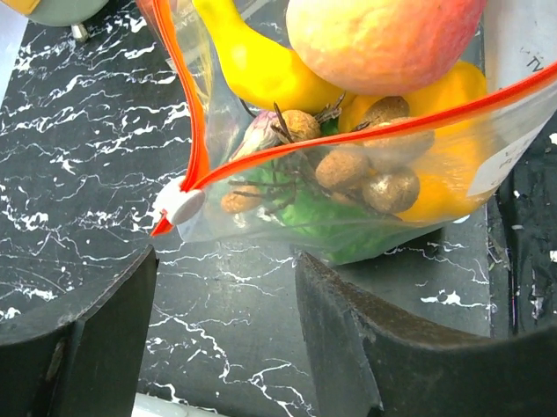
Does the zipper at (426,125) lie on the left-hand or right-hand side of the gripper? Right.
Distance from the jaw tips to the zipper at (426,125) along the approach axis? 1.9 cm.
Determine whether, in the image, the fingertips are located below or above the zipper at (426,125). Below.
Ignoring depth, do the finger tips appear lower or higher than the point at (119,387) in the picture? Higher.
